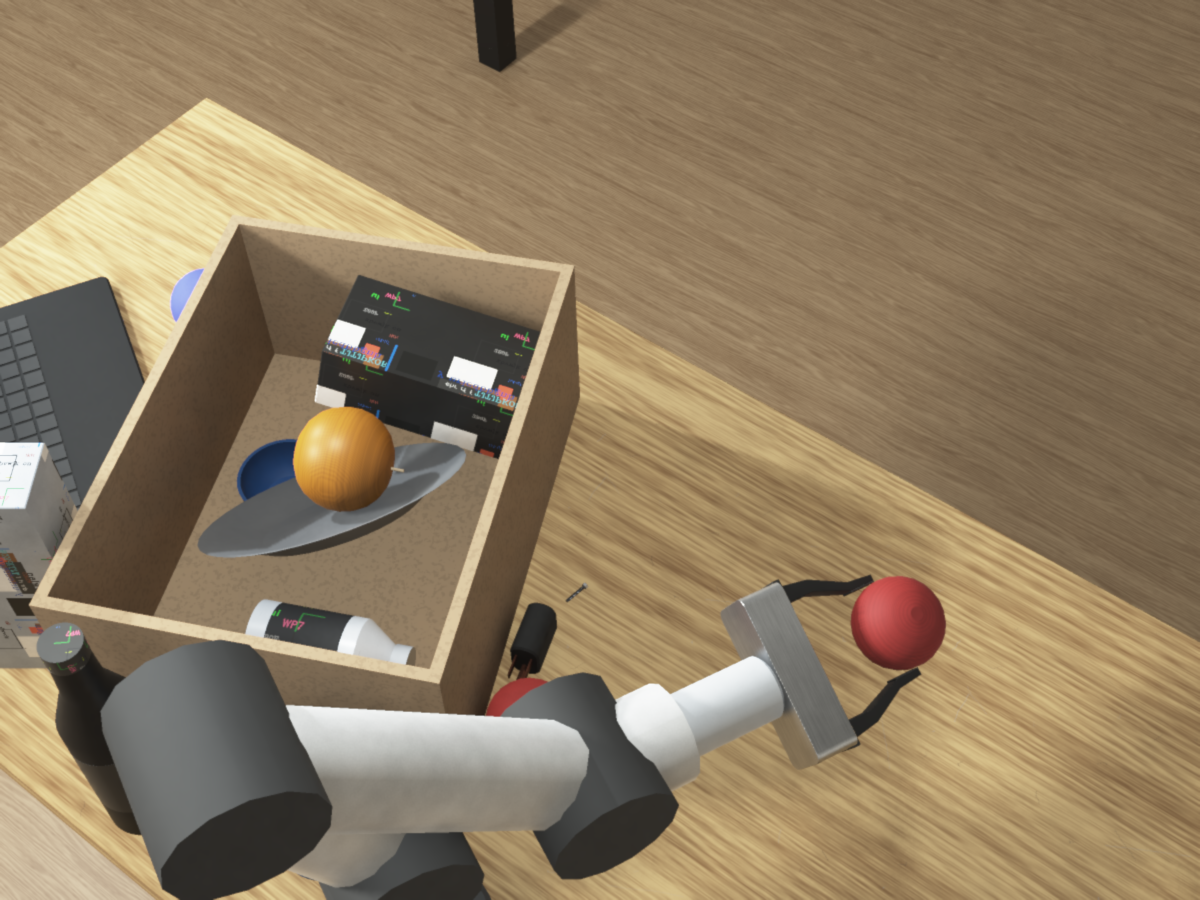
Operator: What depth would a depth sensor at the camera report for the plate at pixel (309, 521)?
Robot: 1.25 meters
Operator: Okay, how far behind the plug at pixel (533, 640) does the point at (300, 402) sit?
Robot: 0.20 meters
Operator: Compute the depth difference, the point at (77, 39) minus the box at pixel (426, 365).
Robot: 1.96 meters
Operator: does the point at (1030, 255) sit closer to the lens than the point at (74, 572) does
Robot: No
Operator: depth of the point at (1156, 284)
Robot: 2.74 meters
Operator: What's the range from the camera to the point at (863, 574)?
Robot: 1.30 meters
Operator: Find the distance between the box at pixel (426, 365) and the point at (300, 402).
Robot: 0.22 meters
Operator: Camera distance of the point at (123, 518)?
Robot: 1.20 meters
